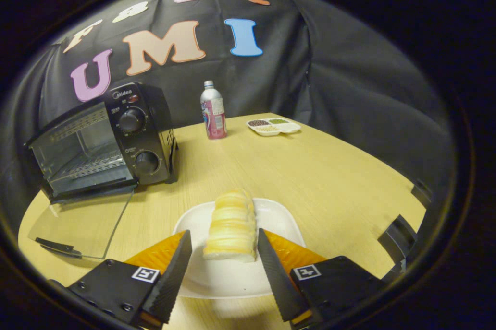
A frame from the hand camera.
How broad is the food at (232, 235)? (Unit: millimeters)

43 millimeters

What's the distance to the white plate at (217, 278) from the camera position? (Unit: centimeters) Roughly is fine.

11 centimeters

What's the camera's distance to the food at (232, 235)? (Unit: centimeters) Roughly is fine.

13 centimeters

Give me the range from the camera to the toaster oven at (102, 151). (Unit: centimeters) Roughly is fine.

35 centimeters

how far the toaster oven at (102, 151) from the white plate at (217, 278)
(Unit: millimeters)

458 millimeters

